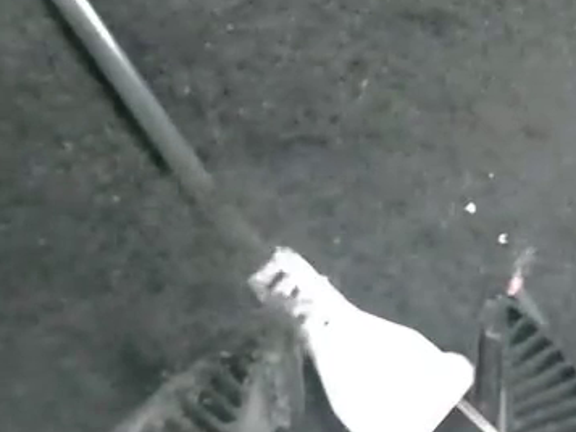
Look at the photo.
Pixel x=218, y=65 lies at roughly 12.0 centimetres from the camera.
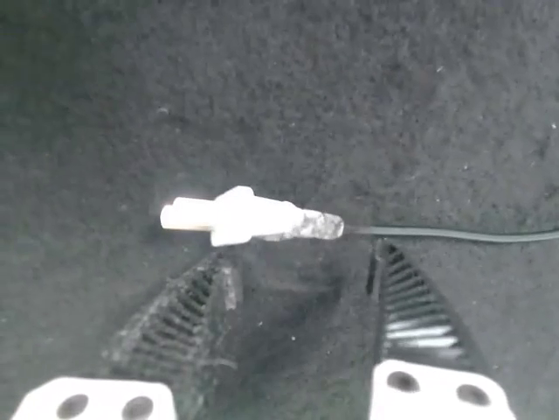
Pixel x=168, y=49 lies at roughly 10.8 centimetres from the camera.
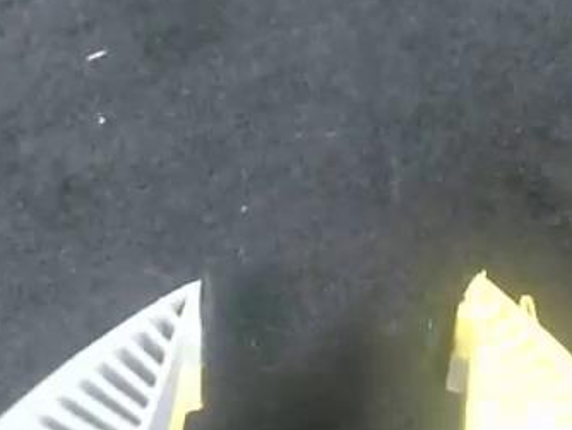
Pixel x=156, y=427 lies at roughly 9.6 centimetres from the camera.
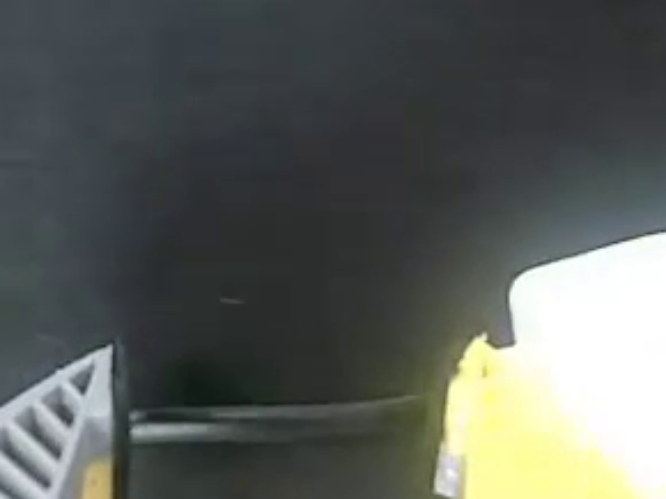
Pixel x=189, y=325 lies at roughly 13.6 centimetres from the camera.
